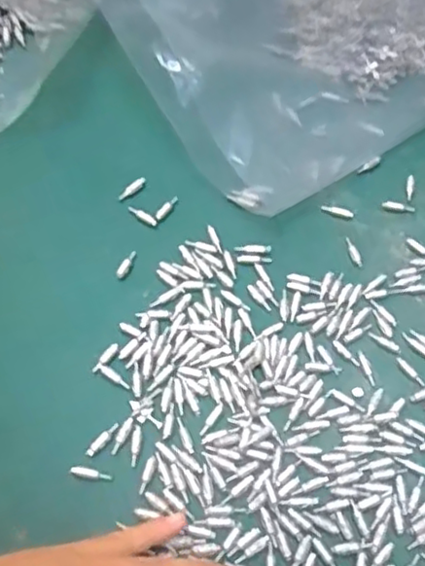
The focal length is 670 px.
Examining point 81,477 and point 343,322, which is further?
point 343,322

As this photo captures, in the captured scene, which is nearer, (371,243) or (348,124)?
(371,243)

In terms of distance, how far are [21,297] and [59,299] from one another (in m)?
0.021

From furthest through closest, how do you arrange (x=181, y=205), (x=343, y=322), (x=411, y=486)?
(x=181, y=205)
(x=343, y=322)
(x=411, y=486)

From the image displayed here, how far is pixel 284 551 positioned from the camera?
314 millimetres

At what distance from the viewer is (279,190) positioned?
41.8 centimetres

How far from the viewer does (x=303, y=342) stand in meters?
0.372

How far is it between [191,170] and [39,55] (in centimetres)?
14.2

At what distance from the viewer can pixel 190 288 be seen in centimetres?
38.8

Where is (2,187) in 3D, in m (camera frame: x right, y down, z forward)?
(-0.127, -0.058, 0.417)

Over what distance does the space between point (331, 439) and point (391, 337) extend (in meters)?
0.071

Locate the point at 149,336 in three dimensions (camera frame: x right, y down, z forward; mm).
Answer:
(-35, 30, 371)

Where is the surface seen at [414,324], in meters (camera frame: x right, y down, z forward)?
(0.118, 0.024, 0.381)

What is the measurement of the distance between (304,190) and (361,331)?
0.101 meters

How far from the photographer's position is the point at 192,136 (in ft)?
1.424

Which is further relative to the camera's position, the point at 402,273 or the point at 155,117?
the point at 155,117

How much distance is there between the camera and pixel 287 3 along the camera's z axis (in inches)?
19.81

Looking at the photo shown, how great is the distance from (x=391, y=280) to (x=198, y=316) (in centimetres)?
11.8

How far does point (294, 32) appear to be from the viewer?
1.592 ft

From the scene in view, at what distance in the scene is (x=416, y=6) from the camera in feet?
1.654

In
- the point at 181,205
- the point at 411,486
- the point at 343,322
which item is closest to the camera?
the point at 411,486

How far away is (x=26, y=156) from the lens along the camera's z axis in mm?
425

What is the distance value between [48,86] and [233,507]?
11.54 inches
